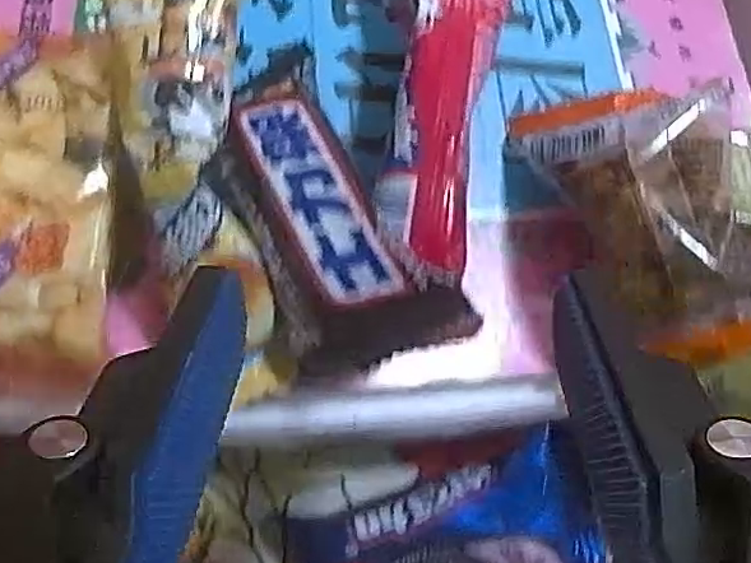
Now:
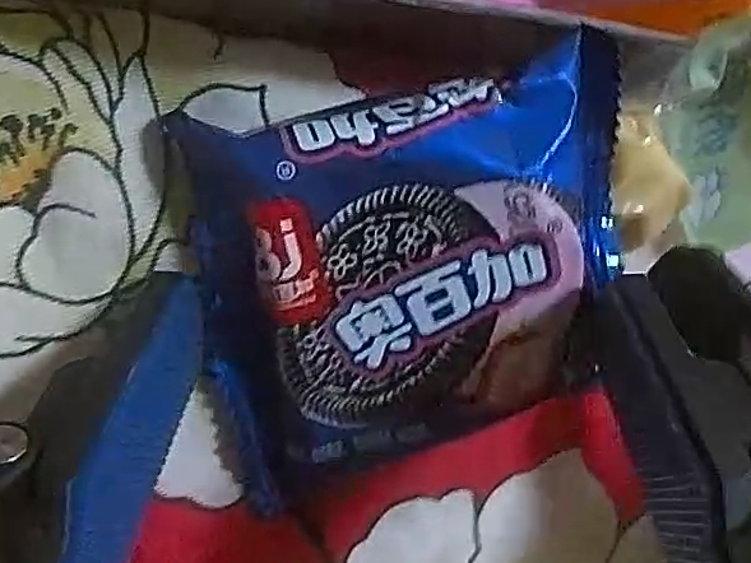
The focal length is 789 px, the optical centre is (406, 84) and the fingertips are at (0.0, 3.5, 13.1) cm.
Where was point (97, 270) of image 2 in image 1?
out of view
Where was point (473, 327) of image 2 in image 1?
out of view
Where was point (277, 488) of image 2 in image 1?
out of view
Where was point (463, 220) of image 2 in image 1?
out of view
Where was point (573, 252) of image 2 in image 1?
out of view
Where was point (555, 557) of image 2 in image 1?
out of view
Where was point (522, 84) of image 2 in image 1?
[506, 470]
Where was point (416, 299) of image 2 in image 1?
out of view
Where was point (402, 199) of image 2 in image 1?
[430, 555]
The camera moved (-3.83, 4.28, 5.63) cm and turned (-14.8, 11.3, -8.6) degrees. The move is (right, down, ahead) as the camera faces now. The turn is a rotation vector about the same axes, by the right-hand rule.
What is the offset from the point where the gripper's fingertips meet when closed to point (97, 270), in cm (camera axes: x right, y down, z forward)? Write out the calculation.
In image 1: out of view, so can't triangulate
Depth ~ 11.3 cm
Right of the camera ~ -4.8 cm
Down from the camera ~ 2.9 cm
From the fingertips = (right, down, depth) - fingertips = (-4.8, 2.9, 11.3) - (0.0, 3.5, 13.1) = (-4.8, -0.6, -1.8) cm
Is that point where the fingertips would close? maybe
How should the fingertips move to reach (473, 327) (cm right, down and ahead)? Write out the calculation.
In image 1: out of view, so can't triangulate
Depth ~ 11.4 cm
Right of the camera ~ 1.0 cm
Down from the camera ~ 3.7 cm
From the fingertips = (right, down, depth) - fingertips = (1.0, 3.7, 11.4) - (0.0, 3.5, 13.1) = (1.0, 0.2, -1.7) cm
Is that point where the fingertips would close? yes
